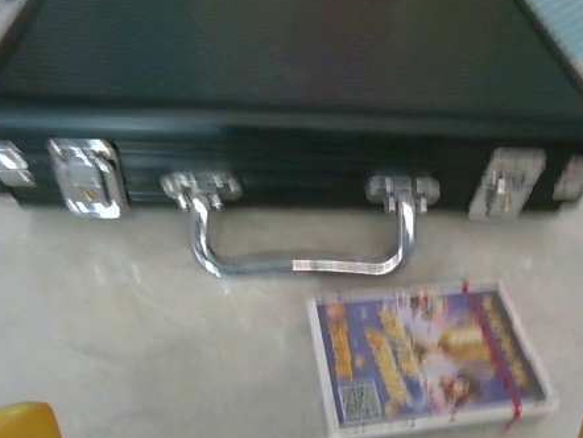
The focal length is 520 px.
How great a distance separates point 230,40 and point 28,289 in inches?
5.91

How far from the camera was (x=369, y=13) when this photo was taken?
28.9 cm

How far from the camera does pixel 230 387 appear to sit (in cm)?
20.5

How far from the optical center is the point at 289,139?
0.742 ft

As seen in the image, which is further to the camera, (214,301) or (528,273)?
(528,273)

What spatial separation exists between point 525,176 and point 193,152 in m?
0.16

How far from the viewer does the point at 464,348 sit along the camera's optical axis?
0.662ft

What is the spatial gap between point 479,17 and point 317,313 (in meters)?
0.20

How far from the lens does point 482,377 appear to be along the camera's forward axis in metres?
0.19

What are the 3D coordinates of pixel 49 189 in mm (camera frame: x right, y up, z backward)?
(-112, 14, -245)

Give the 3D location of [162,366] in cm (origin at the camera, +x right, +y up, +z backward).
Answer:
(-5.2, -6.0, -21.0)

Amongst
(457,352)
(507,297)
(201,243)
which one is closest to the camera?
(457,352)

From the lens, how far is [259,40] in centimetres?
26.2

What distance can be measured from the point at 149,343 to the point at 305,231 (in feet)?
0.30

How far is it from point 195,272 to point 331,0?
0.566 feet

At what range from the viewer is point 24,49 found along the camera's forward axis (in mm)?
244

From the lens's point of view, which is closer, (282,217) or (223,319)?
(223,319)

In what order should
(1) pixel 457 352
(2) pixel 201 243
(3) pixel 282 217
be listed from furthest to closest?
(3) pixel 282 217, (2) pixel 201 243, (1) pixel 457 352

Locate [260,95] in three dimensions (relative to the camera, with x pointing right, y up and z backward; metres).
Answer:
(-0.013, 0.054, -0.230)

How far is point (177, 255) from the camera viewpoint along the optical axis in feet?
0.82

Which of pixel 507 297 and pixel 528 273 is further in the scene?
pixel 528 273

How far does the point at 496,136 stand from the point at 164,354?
0.17 meters

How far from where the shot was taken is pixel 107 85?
0.23 meters
